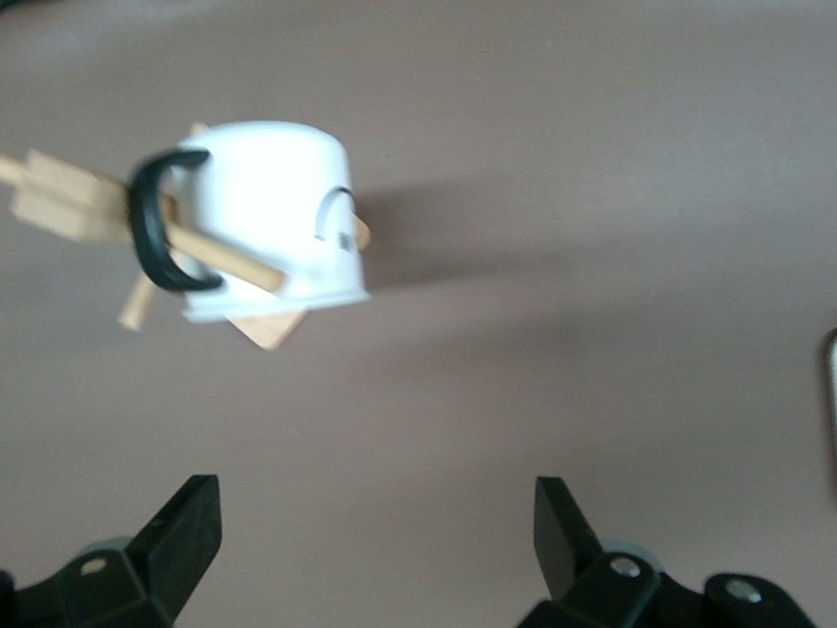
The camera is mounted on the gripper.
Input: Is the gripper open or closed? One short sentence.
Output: The gripper is open.
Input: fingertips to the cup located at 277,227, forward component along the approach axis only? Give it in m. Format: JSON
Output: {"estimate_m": 0.091}
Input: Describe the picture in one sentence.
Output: A white mug with a black handle hangs on a wooden peg rack above a plain grey-brown surface, with two black gripper fingers at the bottom of the view.
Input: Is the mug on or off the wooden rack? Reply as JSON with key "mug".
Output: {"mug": "on"}
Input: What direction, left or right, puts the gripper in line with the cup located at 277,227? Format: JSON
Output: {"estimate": "left"}
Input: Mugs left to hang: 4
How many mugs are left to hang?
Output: 4 mugs
